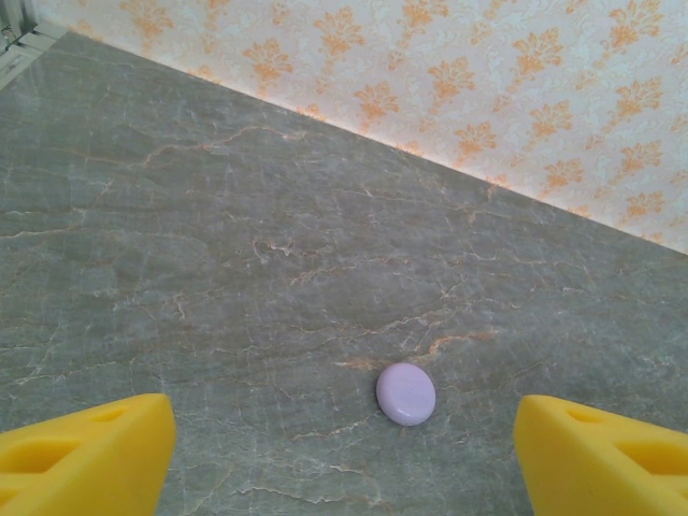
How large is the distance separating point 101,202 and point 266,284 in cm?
15.9

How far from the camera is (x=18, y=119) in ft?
1.26

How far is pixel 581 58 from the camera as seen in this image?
1.553ft

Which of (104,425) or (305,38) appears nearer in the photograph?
(104,425)

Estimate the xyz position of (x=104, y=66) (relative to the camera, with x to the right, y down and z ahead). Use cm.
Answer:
(-25.9, -21.4, 46.4)

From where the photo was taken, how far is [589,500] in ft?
0.22

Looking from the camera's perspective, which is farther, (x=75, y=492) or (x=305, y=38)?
(x=305, y=38)

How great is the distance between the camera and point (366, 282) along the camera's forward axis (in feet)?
1.34

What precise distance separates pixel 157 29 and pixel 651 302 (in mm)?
705

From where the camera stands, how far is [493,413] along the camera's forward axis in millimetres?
370

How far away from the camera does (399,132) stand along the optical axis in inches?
22.25

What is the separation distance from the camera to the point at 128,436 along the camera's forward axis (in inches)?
3.01

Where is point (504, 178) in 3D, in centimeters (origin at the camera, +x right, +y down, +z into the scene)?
(23.9, -11.5, 60.8)

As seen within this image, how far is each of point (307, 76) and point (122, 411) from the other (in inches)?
19.91

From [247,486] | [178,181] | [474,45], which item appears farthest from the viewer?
[474,45]

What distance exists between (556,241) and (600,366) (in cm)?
17.4

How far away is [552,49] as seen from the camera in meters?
0.47

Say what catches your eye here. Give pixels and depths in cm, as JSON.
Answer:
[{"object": "small lilac disc-shaped case", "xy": [406, 393], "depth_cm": 33.2}]
